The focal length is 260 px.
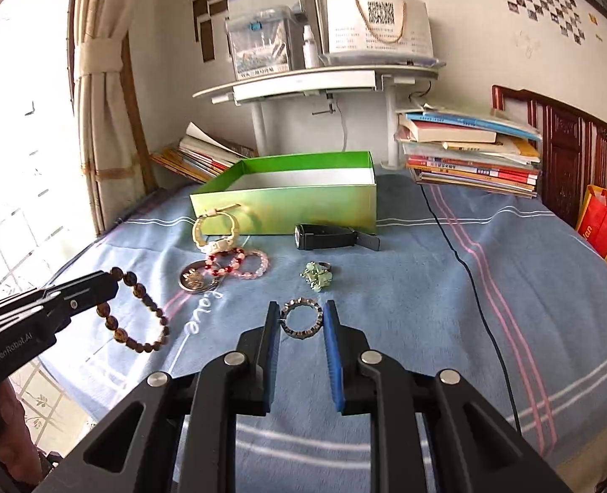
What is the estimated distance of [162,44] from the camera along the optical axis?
0.538 metres

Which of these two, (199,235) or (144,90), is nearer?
(199,235)

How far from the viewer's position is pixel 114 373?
0.606 ft

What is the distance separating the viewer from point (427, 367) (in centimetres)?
17.3

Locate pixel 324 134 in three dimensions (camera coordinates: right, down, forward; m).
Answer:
(0.058, -0.313, 0.674)

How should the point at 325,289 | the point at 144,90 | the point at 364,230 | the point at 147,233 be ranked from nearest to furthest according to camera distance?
the point at 325,289 → the point at 364,230 → the point at 147,233 → the point at 144,90

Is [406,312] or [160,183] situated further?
[160,183]

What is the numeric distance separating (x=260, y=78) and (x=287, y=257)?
315mm

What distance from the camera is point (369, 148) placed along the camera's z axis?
670 mm

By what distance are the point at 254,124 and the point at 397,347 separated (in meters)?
0.623

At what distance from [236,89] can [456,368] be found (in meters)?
0.498

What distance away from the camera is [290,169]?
20.65 inches

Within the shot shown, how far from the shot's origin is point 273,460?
0.418ft

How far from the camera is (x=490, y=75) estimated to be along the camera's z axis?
462 mm

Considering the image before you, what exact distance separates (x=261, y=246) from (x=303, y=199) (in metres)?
0.087

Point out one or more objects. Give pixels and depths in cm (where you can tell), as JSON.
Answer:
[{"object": "brown beaded bracelet", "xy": [139, 319]}, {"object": "bed", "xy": [413, 264], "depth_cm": 28.4}, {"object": "green box", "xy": [291, 206], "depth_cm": 34.4}, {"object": "cream watch", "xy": [217, 233]}, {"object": "small dark metal ring-shaped bracelet", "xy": [302, 319]}, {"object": "black watch", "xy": [328, 236], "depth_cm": 32.0}]

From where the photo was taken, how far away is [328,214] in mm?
340

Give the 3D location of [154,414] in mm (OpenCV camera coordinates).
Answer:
(-38, 43, 48)
